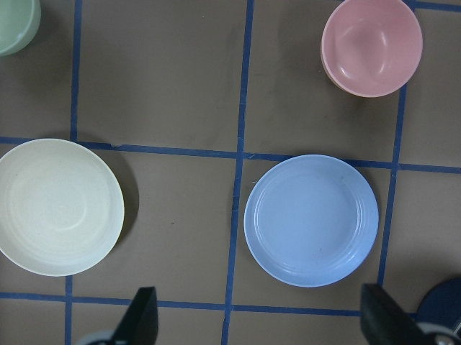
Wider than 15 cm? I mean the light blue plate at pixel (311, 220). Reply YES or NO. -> YES.
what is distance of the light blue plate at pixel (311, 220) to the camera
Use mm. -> 515 mm.
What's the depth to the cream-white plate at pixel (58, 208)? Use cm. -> 49.5 cm.
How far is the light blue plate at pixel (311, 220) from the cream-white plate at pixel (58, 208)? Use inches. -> 14.9 in.
